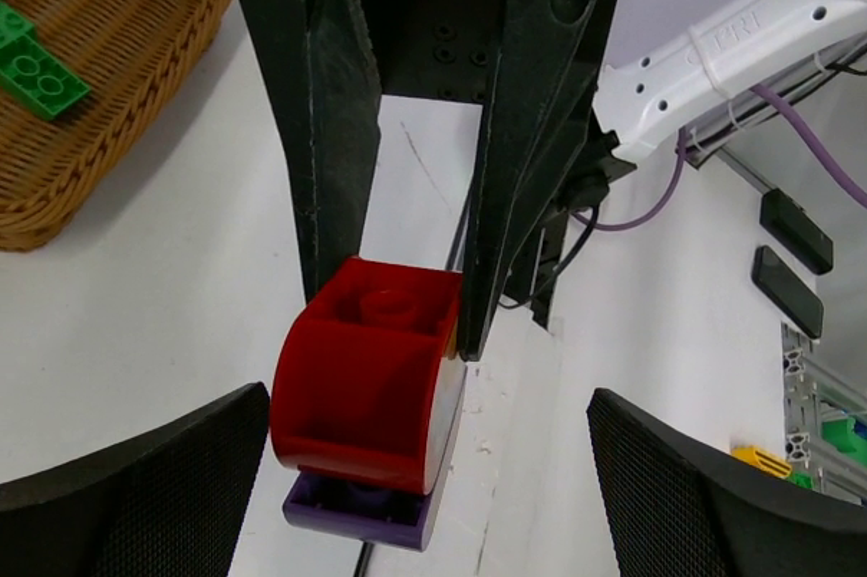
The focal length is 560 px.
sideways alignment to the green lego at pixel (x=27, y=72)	Left 268 millimetres
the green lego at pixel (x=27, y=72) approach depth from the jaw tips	271 millimetres
